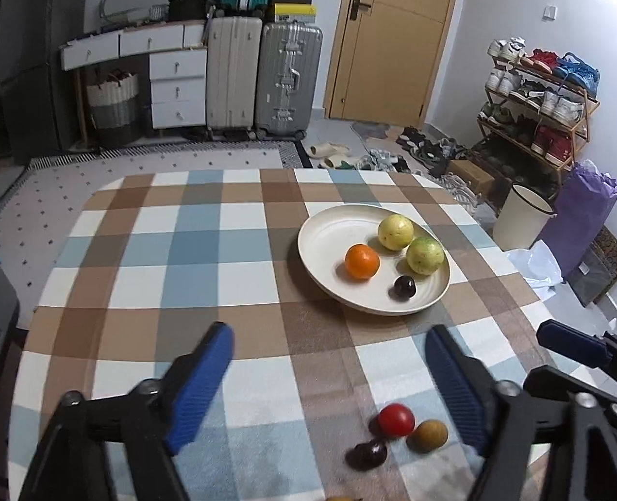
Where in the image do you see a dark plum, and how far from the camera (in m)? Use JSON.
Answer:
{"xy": [405, 288], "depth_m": 0.325}

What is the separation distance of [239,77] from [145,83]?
64.3 centimetres

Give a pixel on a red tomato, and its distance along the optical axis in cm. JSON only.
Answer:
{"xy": [396, 420], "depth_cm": 20.5}

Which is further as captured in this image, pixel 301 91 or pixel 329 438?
pixel 301 91

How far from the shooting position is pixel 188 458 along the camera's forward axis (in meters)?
0.182

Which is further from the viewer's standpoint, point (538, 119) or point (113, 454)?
point (538, 119)

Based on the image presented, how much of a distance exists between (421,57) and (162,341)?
8.592ft

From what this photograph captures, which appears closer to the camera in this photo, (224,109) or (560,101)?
(560,101)

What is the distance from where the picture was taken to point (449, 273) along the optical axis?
1.119ft

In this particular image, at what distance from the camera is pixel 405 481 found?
0.599 ft

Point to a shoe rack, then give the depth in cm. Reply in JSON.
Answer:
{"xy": [536, 107], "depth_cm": 102.0}

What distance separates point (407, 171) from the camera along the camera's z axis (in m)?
1.467

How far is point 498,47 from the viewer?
116.2cm

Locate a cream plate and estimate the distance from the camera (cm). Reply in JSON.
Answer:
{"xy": [322, 233], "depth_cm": 39.6}

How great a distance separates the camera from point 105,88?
1234 millimetres

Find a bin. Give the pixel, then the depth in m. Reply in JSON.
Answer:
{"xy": [521, 216], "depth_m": 1.059}

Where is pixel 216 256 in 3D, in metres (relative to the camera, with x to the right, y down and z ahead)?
(-0.113, 0.007, 0.356)

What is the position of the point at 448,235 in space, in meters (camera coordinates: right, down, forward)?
(0.229, -0.024, 0.452)

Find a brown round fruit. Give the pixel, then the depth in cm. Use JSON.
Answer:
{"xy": [428, 435], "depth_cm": 19.7}

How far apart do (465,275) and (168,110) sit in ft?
5.787

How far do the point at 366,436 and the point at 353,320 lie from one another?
127 millimetres

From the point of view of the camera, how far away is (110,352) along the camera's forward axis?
236 millimetres

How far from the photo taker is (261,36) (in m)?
1.342
